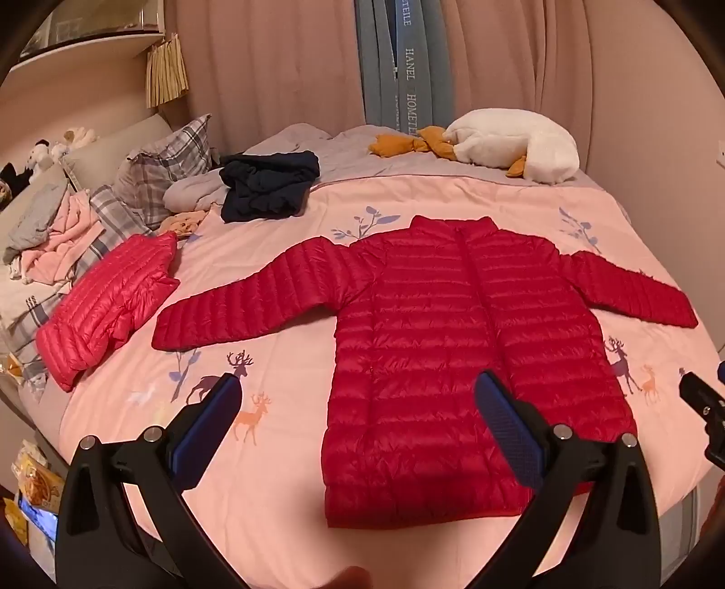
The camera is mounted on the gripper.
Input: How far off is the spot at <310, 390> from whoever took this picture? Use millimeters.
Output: It's about 364 millimeters away.
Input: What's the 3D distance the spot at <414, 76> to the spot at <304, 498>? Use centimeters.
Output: Just about 164.6 centimeters.
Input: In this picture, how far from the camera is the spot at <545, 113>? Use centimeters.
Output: That's 104.0 centimeters.
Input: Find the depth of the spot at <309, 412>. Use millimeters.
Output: Roughly 335 millimeters from the viewpoint.
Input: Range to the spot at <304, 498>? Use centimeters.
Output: About 23.9 centimeters.
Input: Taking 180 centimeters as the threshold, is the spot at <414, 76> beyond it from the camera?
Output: No.
